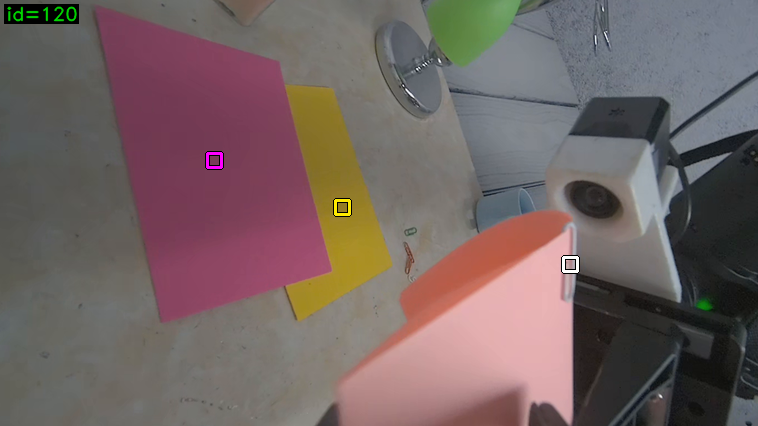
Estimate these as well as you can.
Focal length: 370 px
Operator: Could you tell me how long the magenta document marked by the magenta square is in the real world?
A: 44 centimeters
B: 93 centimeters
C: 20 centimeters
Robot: C
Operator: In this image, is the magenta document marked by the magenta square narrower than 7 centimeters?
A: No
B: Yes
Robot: A
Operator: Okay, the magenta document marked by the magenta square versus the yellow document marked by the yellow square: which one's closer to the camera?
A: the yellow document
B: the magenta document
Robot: B
